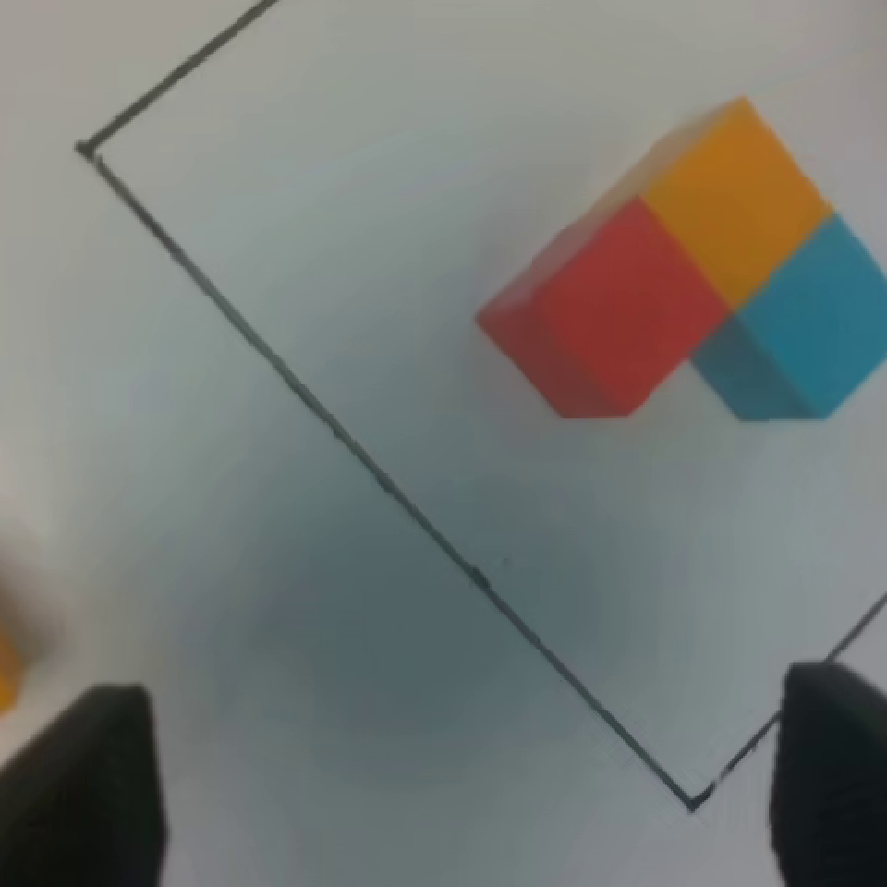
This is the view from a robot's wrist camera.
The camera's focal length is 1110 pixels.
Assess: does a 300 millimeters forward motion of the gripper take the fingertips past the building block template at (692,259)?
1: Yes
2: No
1
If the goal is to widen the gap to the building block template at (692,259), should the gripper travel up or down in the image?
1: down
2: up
1
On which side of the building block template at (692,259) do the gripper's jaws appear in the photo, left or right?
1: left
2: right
1
